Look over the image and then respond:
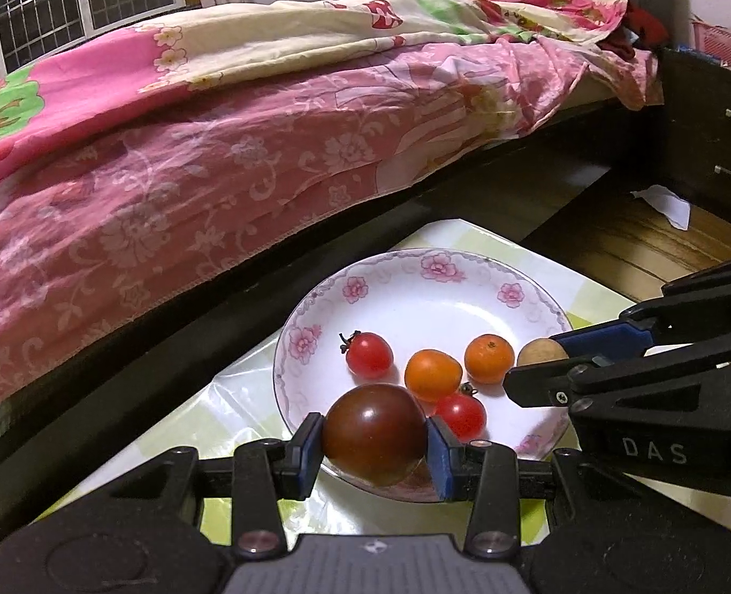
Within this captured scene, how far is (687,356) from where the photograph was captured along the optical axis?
79 mm

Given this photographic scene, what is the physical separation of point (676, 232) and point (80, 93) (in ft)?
3.998

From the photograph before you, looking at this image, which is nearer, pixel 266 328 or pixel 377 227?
pixel 266 328

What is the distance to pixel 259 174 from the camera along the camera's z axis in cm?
24.9

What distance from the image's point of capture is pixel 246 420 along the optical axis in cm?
23.2

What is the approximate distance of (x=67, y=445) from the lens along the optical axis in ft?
0.640

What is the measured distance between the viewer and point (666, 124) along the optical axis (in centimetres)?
88.4

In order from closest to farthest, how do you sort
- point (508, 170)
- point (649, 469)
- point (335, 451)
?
point (649, 469), point (335, 451), point (508, 170)

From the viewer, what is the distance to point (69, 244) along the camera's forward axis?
181 millimetres

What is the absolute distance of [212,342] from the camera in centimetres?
25.7

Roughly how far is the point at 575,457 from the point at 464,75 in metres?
0.364

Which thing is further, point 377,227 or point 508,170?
point 508,170

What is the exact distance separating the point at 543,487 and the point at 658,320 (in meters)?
0.088

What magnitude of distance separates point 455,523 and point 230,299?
0.195 meters

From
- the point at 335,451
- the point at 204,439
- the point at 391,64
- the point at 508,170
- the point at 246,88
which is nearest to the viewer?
the point at 335,451

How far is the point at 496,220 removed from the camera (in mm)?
452

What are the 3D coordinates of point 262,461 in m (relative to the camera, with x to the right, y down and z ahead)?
(-0.027, 0.042, 0.093)

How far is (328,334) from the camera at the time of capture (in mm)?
264

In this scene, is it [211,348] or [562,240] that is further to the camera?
[562,240]

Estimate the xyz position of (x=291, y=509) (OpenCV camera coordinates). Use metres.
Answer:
(-0.041, 0.116, 0.193)

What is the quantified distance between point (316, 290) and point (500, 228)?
290mm

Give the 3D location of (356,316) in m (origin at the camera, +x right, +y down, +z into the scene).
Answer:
(-0.007, 0.014, 0.276)

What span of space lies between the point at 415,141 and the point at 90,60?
0.948 feet
